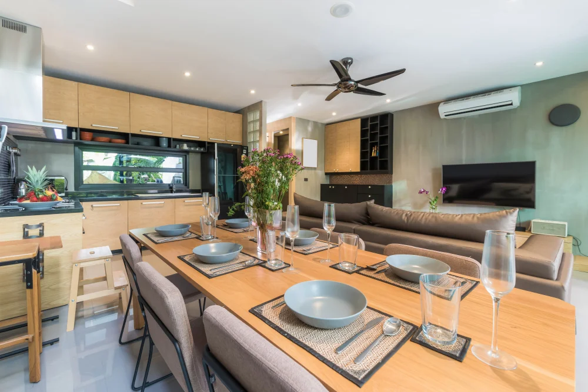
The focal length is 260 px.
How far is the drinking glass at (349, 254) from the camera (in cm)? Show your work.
Edge pixels: (348, 233), (345, 270)
Real size ≈ 16.4 cm
Size in the image = √((348 − 345)² + (270 − 233)²) = 37 px
Depth = focal length × real size ÷ size in the image = 260 × 16.4 ÷ 37 = 115.2 cm
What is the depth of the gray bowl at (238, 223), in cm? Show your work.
Edge pixels: (225, 223), (248, 223)
Real size ≈ 18.6 cm
Size in the image = 248 − 225 = 23 px
Depth = focal length × real size ÷ size in the image = 260 × 18.6 ÷ 23 = 210.3 cm
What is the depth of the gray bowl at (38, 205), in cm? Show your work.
Edge pixels: (9, 203), (59, 202)
Real size ≈ 38.2 cm
Size in the image = √((59 − 9)² + (203 − 202)²) = 50 px
Depth = focal length × real size ÷ size in the image = 260 × 38.2 ÷ 50 = 198.6 cm
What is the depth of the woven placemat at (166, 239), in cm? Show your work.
Edge pixels: (145, 236), (199, 235)
Real size ≈ 35.0 cm
Size in the image = √((199 − 145)² + (236 − 235)²) = 54 px
Depth = focal length × real size ÷ size in the image = 260 × 35.0 ÷ 54 = 168.5 cm
